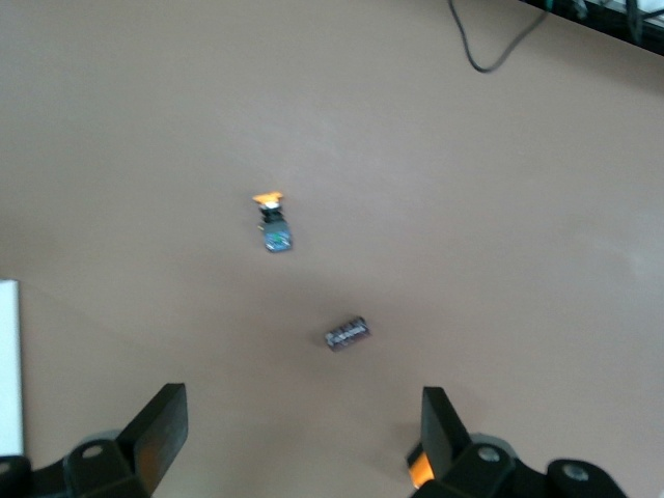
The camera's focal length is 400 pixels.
I need to know if the spot at (447, 227) is closer than 80 centimeters to the camera.
Yes
Is the spot at (340, 474) in excess of 30 centimeters from the lens?
Yes
Straight-line distance, the spot at (374, 126) to the spot at (447, 227)?
Around 18.3 centimeters
Taking 77 centimeters as the threshold, is the spot at (364, 35) beyond it from the camera?
No
Where along the depth axis is the spot at (548, 322), counting from the camera?
Around 61.5 centimeters
What is the distance between the camera and the spot at (174, 211)?
Around 57.7 centimeters
From the camera, how far is the spot at (374, 126)?
Around 57.4 centimeters
Depth reading at the spot at (283, 43)?
Around 55.7 centimeters
